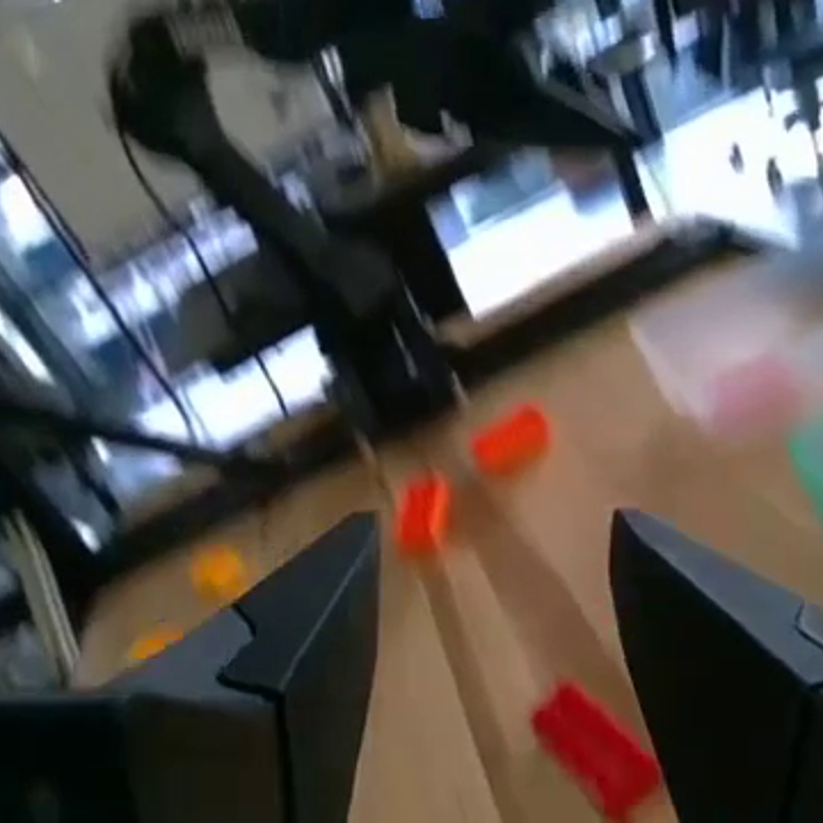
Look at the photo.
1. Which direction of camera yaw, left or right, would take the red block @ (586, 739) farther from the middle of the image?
Left
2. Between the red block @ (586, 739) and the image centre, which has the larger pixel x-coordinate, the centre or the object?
The object
